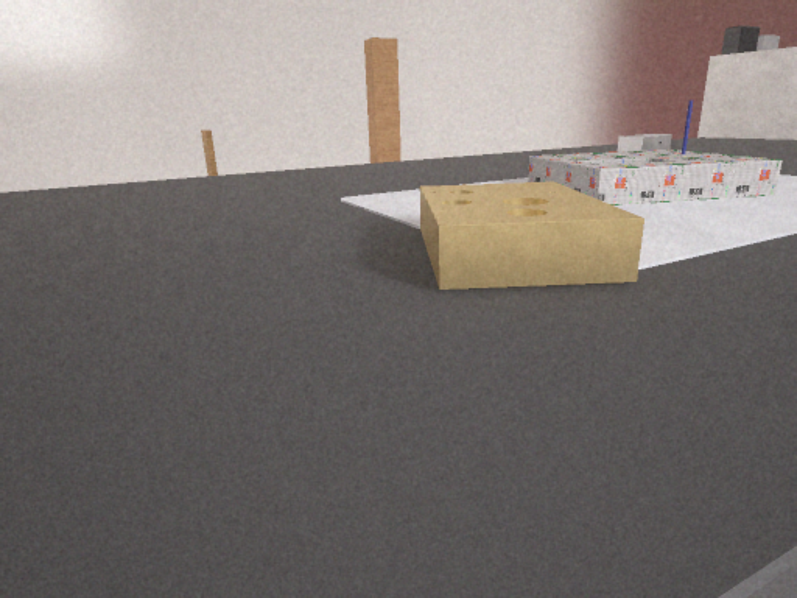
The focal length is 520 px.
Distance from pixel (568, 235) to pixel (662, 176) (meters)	0.309
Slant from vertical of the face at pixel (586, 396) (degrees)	90
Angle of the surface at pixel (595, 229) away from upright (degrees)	0
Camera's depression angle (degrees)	20
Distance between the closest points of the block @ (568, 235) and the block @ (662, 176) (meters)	0.105
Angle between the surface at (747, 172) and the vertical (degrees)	0
